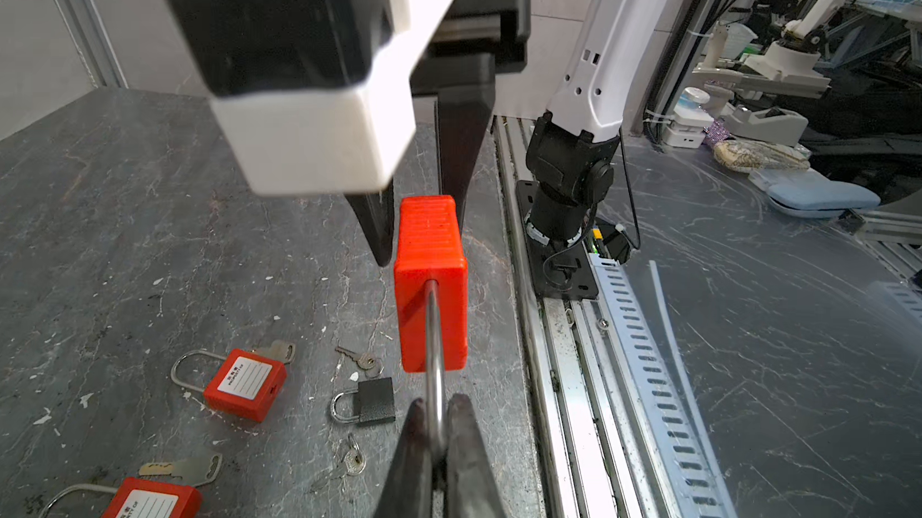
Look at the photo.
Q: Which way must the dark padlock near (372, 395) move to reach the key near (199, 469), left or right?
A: Left.
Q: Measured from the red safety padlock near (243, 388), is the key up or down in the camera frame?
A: Down.
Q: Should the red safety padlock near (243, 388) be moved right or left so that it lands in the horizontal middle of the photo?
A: Right.
